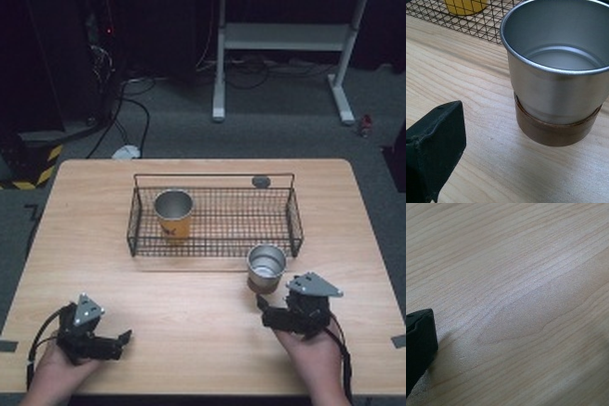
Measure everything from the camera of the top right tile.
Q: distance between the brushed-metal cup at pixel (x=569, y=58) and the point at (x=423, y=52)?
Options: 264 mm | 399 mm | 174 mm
174 mm
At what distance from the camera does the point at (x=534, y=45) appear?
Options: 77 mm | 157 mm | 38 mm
157 mm
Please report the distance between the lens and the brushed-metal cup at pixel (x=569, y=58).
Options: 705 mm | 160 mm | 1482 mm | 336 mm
160 mm
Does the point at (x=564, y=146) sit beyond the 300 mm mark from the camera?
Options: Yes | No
No
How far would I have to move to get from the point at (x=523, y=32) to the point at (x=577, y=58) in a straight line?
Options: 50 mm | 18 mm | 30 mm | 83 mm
50 mm
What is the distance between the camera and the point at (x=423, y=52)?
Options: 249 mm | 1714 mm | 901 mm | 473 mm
249 mm
